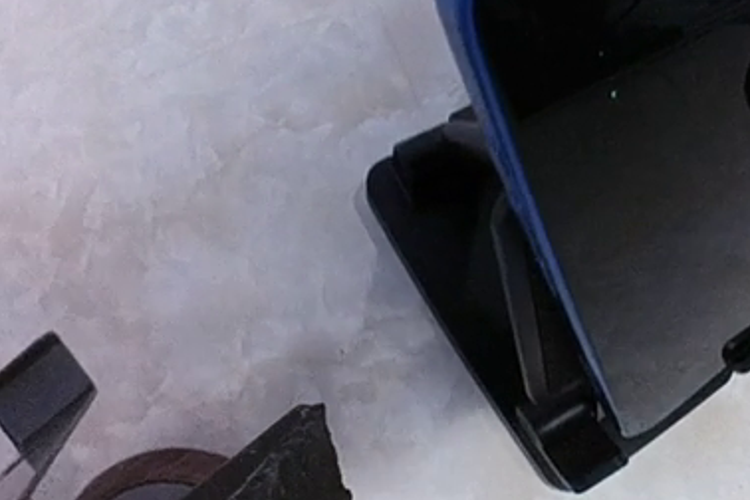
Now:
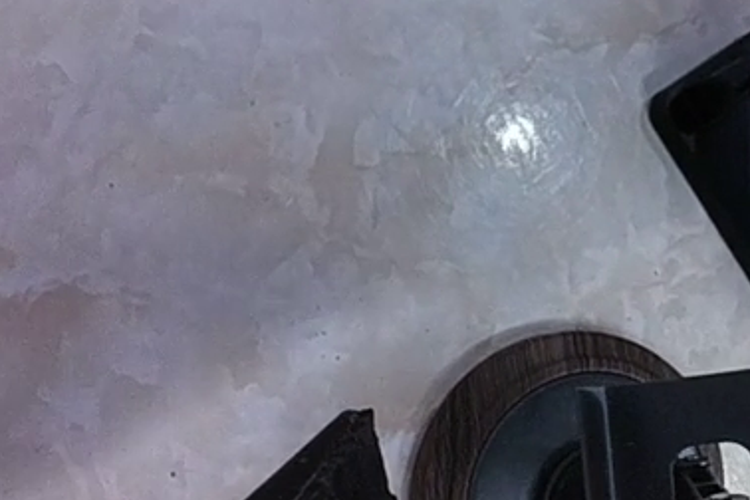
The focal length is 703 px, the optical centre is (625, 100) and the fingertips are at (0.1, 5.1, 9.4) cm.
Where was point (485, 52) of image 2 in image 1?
[204, 134]
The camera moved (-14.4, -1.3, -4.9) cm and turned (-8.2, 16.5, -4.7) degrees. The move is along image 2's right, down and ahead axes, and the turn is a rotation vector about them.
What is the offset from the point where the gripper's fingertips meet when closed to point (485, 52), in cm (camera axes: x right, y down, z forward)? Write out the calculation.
Match in image 1: (204, 134)
Lens distortion: too large to triangulate
Estimated depth ~ 19.9 cm
Right of the camera = (x - centre x) * depth / focal length = (485 - 625) * 19.9 / 703 = -4.0 cm
Down from the camera = (y - centre y) * depth / focal length = (52 - 100) * 19.9 / 703 = -1.4 cm
Offset = (right, down, depth) - fingertips = (-4.0, -1.4, 19.9) - (0.1, 5.1, 9.4) = (-4.1, -6.5, 10.5) cm
Is that point where the fingertips would close? no
